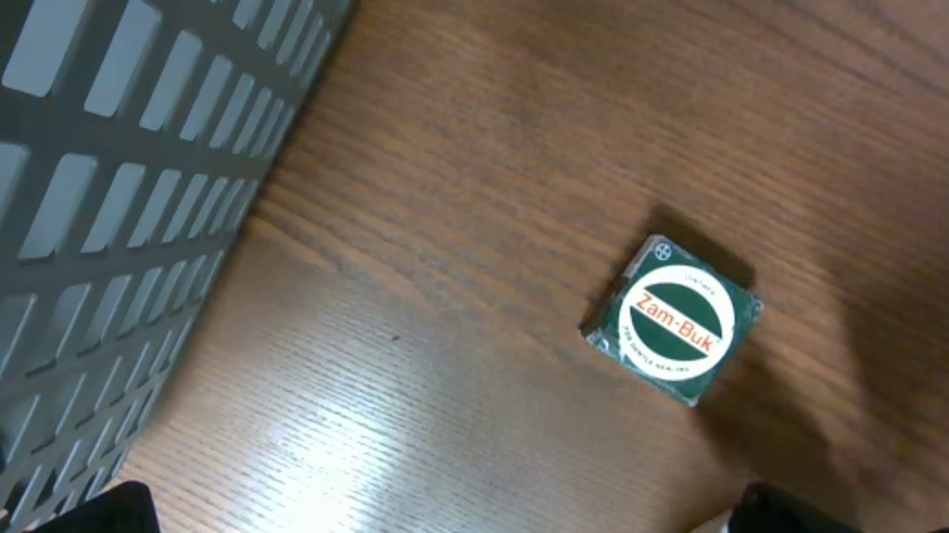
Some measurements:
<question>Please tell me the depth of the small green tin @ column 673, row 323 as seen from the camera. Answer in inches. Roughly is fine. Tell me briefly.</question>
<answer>Approximately 11 inches.</answer>
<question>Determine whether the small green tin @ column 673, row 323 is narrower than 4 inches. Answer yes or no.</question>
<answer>Yes</answer>
